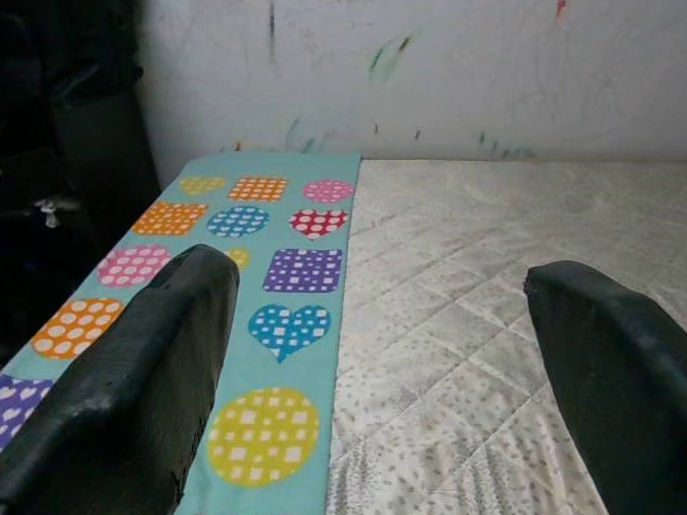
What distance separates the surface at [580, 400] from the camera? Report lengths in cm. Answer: That's 8.4 cm.
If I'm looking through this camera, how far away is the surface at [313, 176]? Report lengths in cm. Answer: Its depth is about 114.8 cm.
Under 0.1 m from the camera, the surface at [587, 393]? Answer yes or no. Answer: yes
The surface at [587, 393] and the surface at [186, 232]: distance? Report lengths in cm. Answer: My estimate is 93.0 cm.
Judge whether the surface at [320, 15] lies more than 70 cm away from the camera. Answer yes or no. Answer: yes
